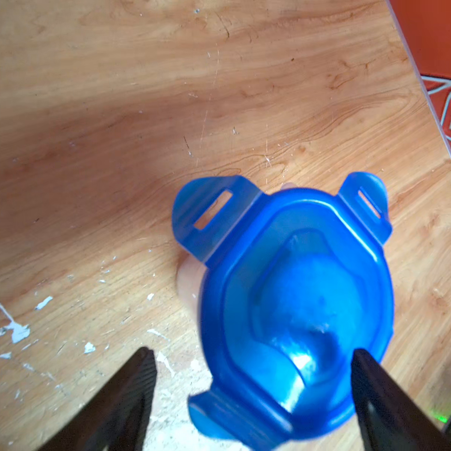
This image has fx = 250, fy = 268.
[request] What's the fingertip-to-target distance if the target is the blue lid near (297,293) (centimeters)? Digits only.
[reply] 2.8
